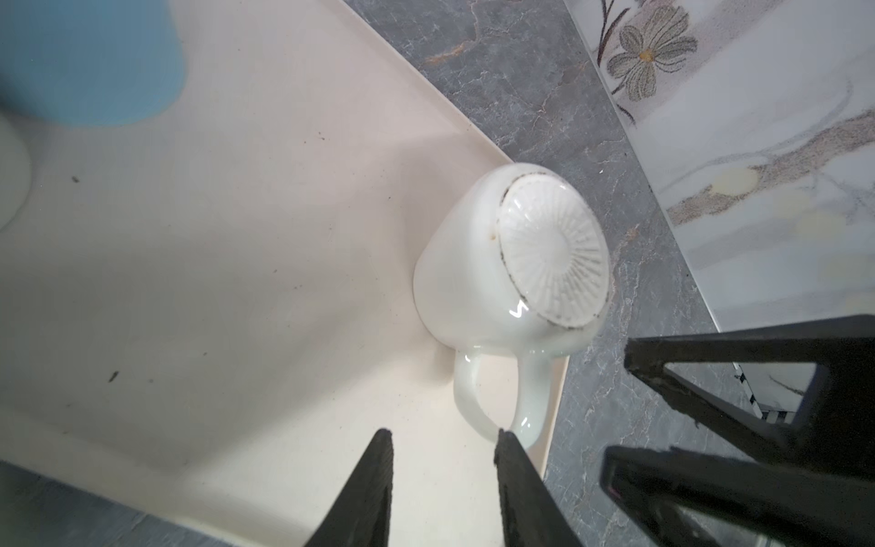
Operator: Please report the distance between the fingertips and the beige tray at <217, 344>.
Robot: Approximately 118 mm
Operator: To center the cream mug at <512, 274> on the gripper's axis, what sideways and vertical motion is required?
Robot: 26 mm to the right, 34 mm up
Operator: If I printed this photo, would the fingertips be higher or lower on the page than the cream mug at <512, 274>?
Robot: Lower
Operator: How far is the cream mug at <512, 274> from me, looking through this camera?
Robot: Approximately 116 mm
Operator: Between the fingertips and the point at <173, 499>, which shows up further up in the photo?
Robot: The fingertips
